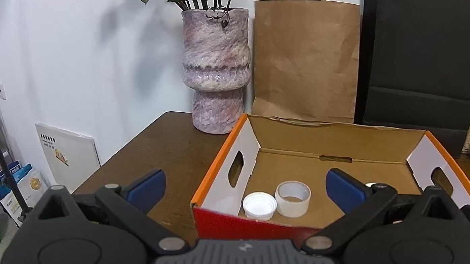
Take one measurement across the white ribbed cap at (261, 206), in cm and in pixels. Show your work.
Actual size ≈ 4.2 cm
Opposite edges: (242, 206), (277, 206)
Size in the image = 277 − 242 = 35 px
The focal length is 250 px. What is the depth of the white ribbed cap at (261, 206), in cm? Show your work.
Distance = focal length × actual size ÷ size in the image = 250 × 4.2 ÷ 35 = 30.0 cm
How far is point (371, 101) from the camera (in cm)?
40.2
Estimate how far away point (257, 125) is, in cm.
41.9
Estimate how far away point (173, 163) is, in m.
0.398
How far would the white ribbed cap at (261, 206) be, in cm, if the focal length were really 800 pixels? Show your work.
Distance = focal length × actual size ÷ size in the image = 800 × 4.2 ÷ 35 = 96.0 cm
